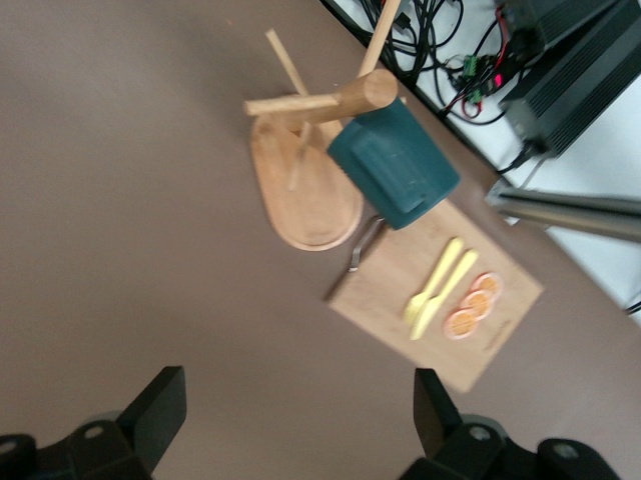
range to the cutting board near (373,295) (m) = 0.603
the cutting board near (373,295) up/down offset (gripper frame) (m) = 0.056 down
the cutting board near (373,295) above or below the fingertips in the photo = above
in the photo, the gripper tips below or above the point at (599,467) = above
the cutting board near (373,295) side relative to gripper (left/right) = right
